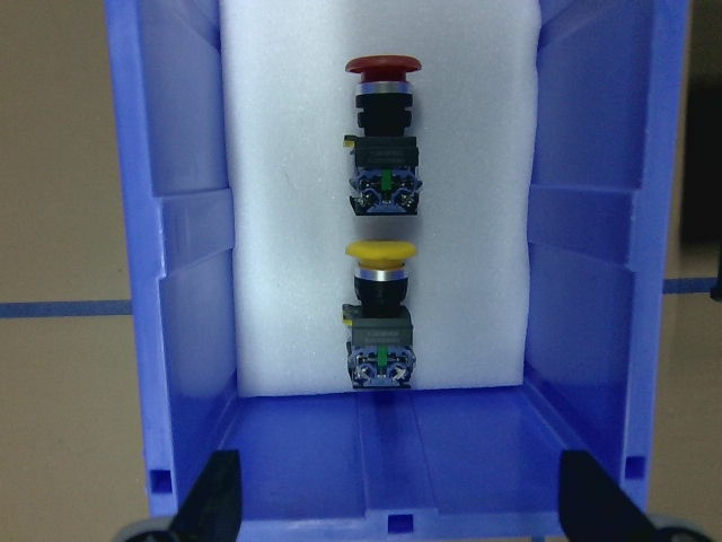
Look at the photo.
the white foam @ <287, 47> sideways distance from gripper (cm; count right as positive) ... -5.5
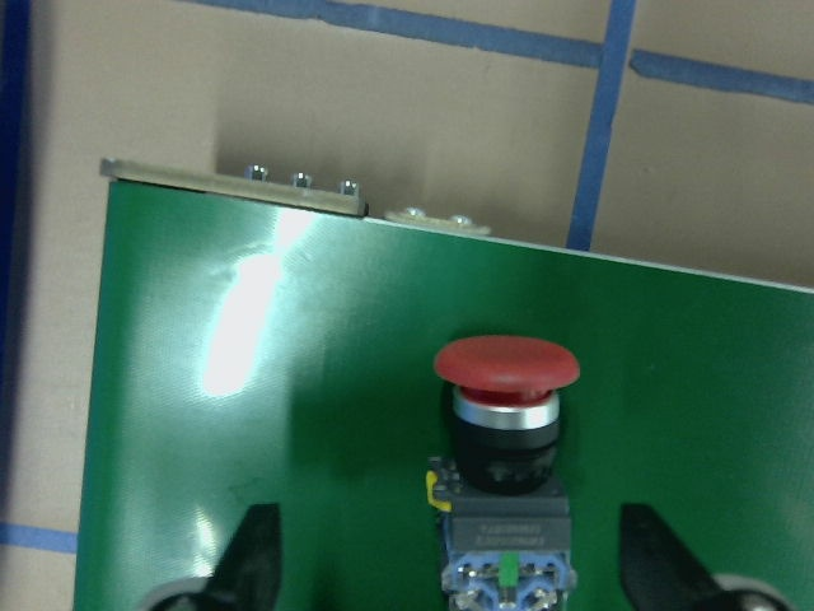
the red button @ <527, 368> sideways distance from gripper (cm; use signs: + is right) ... 2.1
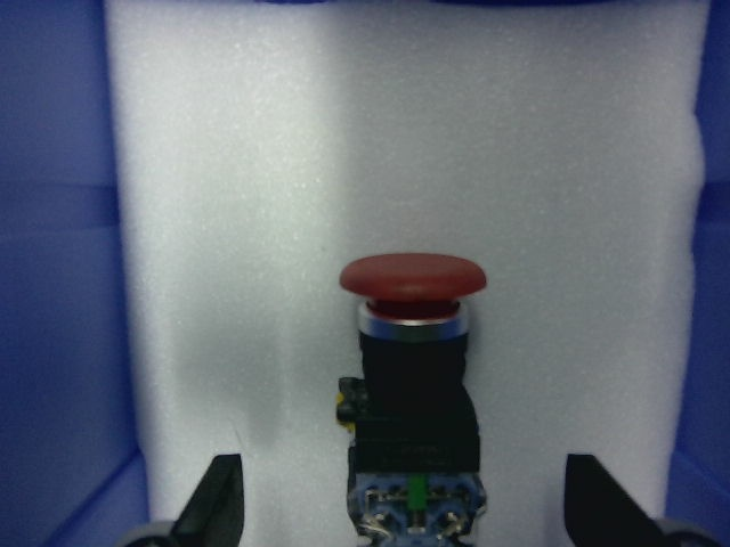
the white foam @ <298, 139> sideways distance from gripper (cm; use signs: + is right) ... -3.3
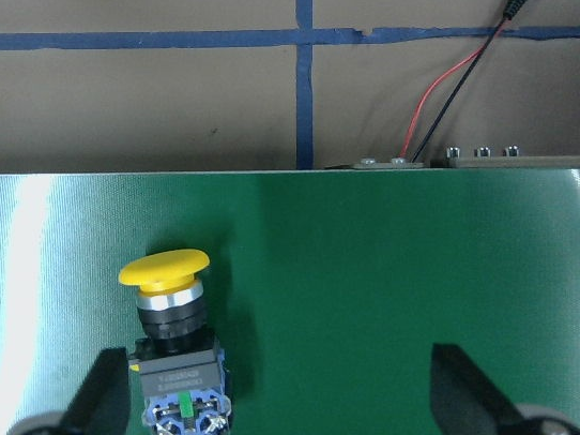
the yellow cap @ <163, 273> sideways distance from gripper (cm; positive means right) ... -4.4
